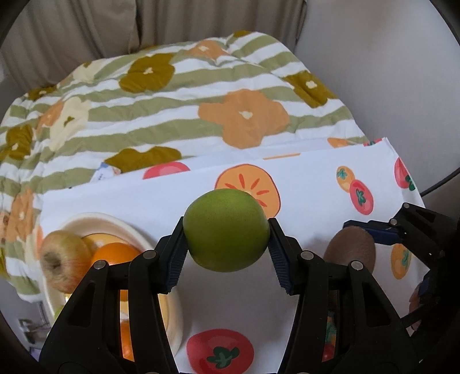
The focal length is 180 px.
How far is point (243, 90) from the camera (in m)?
0.574
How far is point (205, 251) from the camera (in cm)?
8.8
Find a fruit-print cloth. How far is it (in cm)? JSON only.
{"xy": [310, 184], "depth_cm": 23.3}
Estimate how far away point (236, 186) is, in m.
0.223
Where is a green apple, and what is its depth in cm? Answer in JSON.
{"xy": [226, 229], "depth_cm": 8.7}
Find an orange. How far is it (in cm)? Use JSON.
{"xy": [115, 255], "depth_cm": 12.4}
